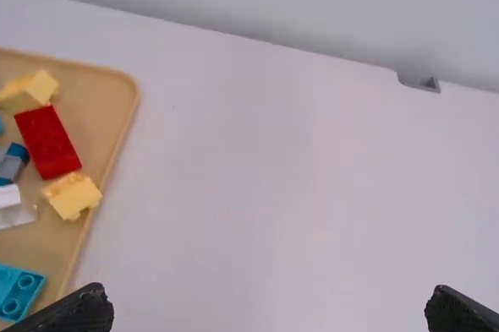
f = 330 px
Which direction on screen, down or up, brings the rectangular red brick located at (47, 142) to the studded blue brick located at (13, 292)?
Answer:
down
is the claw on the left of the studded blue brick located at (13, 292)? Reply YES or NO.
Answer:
NO
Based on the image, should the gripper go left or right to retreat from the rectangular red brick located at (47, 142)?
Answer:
right
